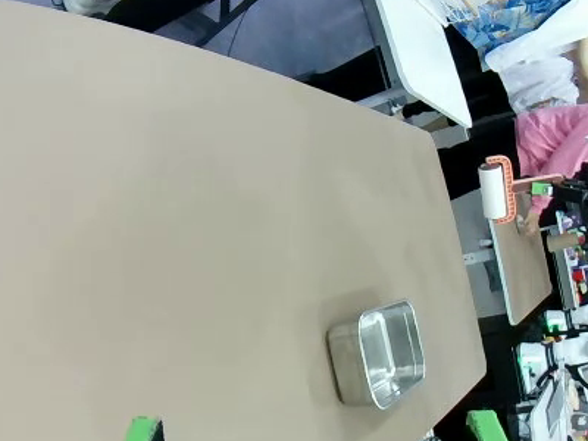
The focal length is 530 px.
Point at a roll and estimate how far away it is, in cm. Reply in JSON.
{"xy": [490, 172], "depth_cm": 95.9}
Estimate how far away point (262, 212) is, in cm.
62.7
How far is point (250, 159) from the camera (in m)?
0.63
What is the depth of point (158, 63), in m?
0.53
